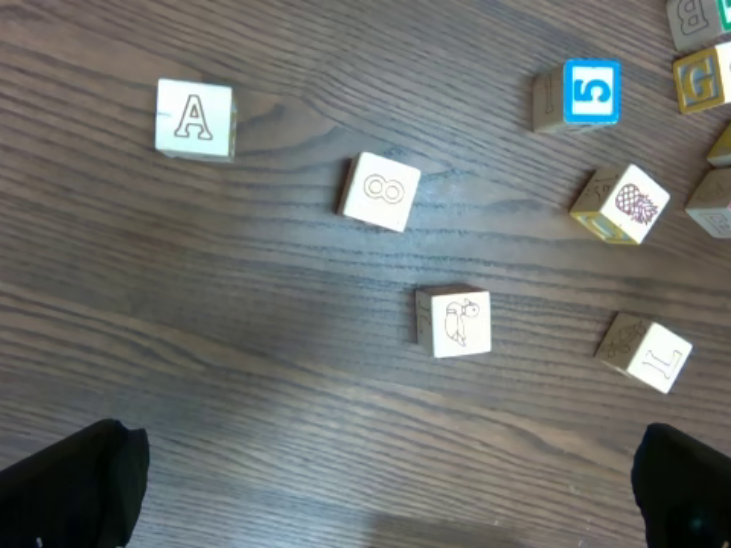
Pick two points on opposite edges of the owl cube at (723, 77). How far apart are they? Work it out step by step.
Real size ≈ 3.0 cm
Edges: (715, 45), (730, 101)
Apparent size = √((730 - 715)² + (101 - 45)²) = 58 px
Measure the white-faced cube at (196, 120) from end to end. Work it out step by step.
Real size ≈ 3.2 cm
Edges: (157, 117), (235, 123)
Apparent size = √((235 - 157)² + (123 - 117)²) = 78 px
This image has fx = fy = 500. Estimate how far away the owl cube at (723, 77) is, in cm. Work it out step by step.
Depth = focal length · real size / apparent size = 500 · 3.0 / 58 = 25.9 cm
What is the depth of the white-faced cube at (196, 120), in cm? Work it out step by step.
Depth = focal length · real size / apparent size = 500 · 3.2 / 78 = 20.5 cm
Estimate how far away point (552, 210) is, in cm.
27.5
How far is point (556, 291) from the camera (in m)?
0.281
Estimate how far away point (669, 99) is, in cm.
28.2
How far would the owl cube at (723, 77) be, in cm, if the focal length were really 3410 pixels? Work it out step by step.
Depth = focal length · real size / apparent size = 3410 · 3.0 / 58 = 176.4 cm
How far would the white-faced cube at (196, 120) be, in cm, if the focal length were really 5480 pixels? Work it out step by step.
Depth = focal length · real size / apparent size = 5480 · 3.2 / 78 = 224.8 cm
